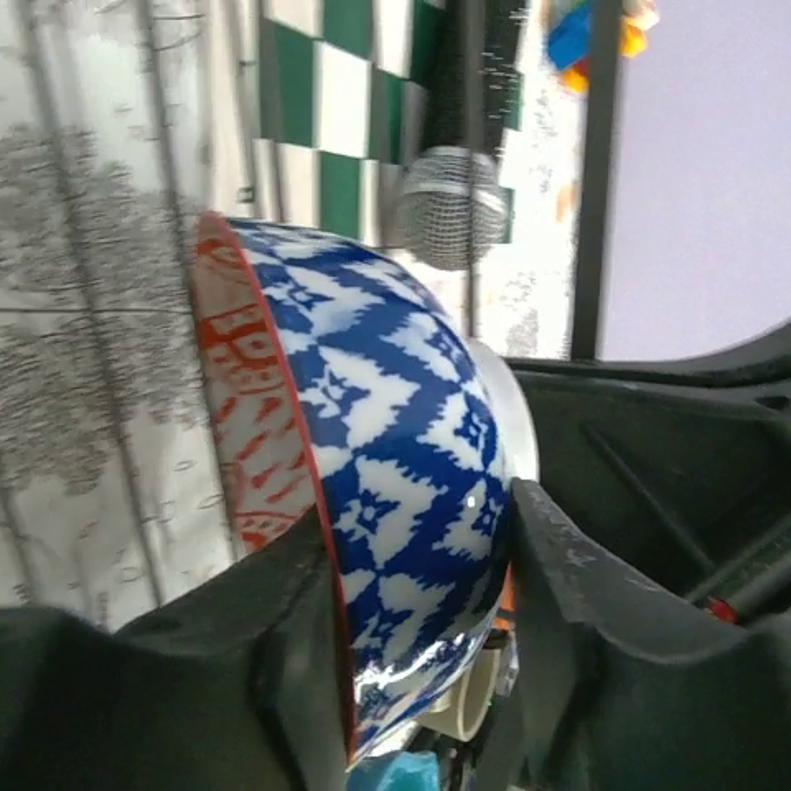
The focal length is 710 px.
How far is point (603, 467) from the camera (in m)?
0.183
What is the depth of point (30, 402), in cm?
16.7
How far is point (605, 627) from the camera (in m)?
0.072
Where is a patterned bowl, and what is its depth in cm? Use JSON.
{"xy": [358, 435], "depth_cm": 10.8}
